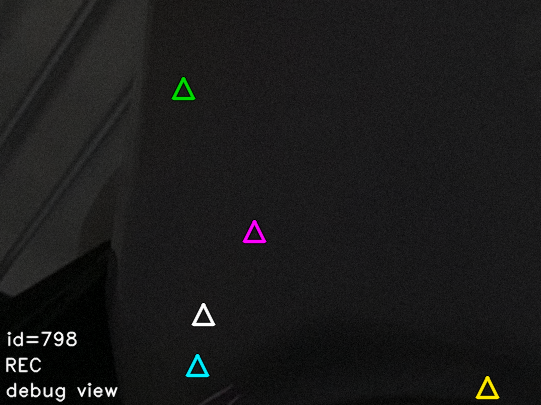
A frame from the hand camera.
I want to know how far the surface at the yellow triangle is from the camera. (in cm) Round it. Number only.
9
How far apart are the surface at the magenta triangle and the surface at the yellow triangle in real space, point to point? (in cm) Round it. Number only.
3
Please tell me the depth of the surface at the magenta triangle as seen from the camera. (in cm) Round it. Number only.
9
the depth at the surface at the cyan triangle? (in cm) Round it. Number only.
9
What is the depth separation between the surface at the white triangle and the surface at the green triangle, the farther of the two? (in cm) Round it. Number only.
2
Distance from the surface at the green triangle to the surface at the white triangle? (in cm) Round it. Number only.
4
